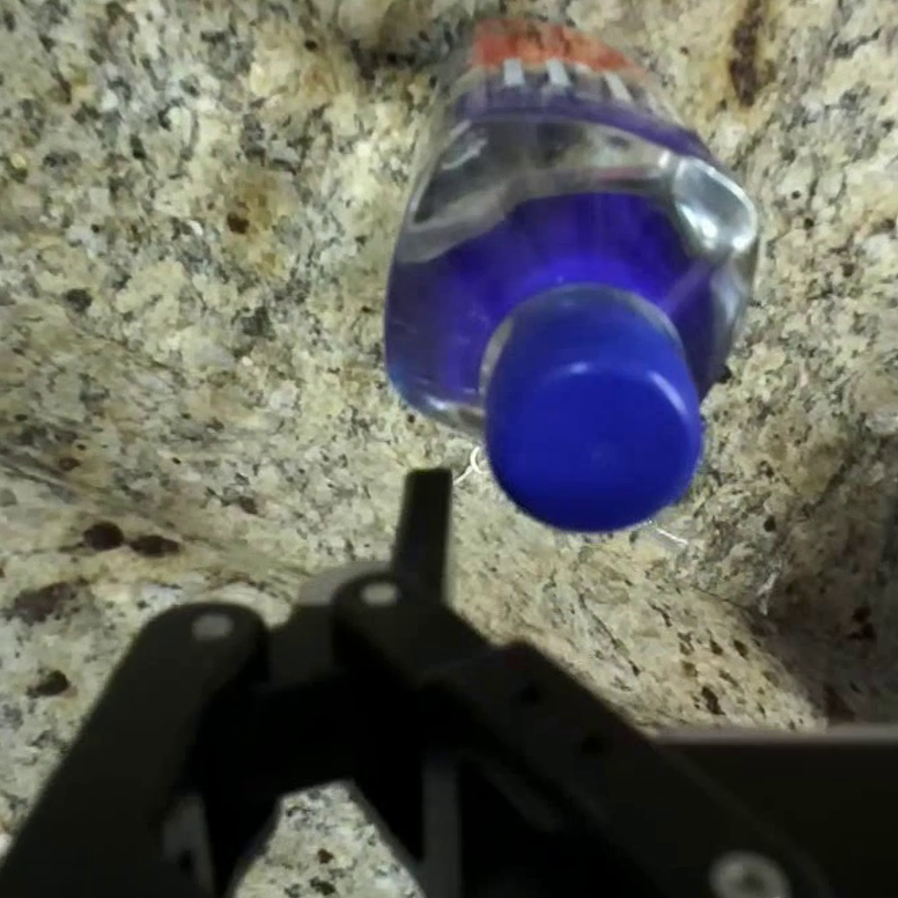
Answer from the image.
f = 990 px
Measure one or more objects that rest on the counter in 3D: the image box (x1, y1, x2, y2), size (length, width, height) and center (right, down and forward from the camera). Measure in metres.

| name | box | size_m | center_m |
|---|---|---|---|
| bottle with blue cap | [384, 19, 759, 533] | [0.065, 0.051, 0.181] | [0.020, -0.056, 0.204] |

